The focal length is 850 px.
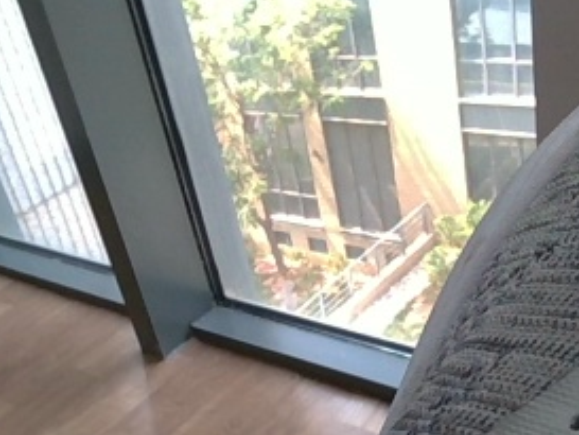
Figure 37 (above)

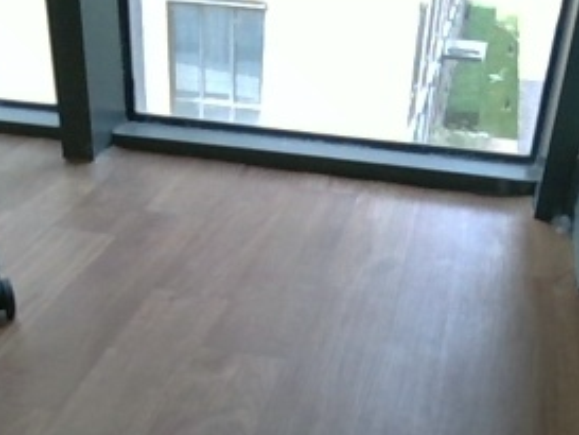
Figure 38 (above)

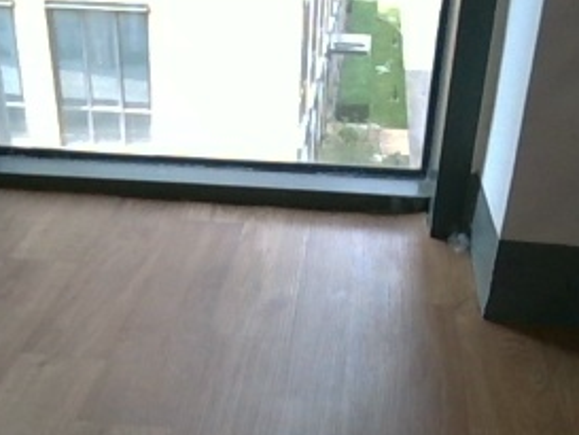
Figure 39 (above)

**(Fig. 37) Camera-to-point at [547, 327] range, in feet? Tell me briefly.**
0.3ft from the camera.

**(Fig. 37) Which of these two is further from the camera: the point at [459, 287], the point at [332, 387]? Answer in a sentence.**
The point at [332, 387] is further.

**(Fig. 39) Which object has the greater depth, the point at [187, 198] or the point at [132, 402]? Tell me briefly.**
Probably the point at [187, 198].

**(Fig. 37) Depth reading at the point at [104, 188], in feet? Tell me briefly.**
Close to 4.6ft.

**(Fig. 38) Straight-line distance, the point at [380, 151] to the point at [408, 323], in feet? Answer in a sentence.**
My estimate is 2.0ft.

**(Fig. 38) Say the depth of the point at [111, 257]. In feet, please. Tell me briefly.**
Depth: 4.1ft.

